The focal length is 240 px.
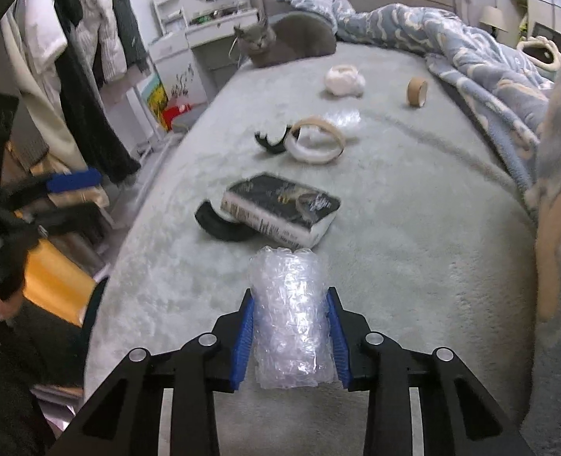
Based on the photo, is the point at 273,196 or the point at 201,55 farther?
the point at 201,55

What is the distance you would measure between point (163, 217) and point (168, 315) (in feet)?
0.362

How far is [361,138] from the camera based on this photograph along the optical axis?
0.247 metres

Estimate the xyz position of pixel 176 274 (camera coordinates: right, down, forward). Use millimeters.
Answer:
(-81, 36, 173)

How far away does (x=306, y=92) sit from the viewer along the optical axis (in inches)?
14.51

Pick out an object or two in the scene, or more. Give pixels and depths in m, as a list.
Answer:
- bubble wrap (291, 320): 0.093 m
- book (280, 207): 0.153 m

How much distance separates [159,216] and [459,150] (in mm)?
335

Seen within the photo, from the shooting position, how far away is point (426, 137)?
22.9 cm

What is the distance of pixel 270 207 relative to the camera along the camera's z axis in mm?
153

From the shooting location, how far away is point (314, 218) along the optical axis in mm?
149

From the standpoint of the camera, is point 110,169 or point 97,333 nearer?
point 97,333

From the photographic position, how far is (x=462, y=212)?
158 millimetres

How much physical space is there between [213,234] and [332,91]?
304 mm

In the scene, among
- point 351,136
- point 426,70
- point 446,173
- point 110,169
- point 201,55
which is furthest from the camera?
point 201,55

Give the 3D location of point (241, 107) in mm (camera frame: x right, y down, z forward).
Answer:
(-69, -207, 372)

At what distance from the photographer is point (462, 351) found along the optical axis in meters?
0.096

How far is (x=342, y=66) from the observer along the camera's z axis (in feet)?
1.024

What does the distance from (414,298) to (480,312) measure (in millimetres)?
50
